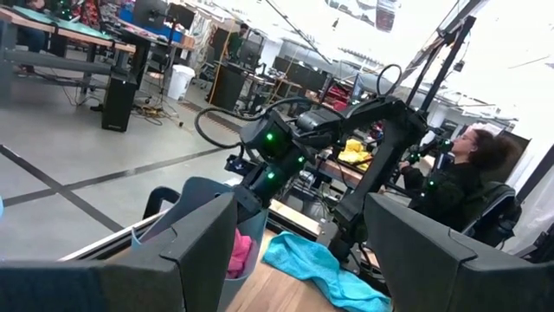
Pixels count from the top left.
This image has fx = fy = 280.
<question>Tell me how far into the scene pixel <354, 262> sits, measured from the camera. Give it in metres.</question>
<answer>0.72 meters</answer>
<question>Pixel <421, 26> closer than 3 meters to the lens? Yes or no?</question>
<answer>no</answer>
<question>Along the optical axis, what's the offset from pixel <293, 264> to pixel <102, 133>? Give it in metres.</question>
<answer>2.42 meters</answer>
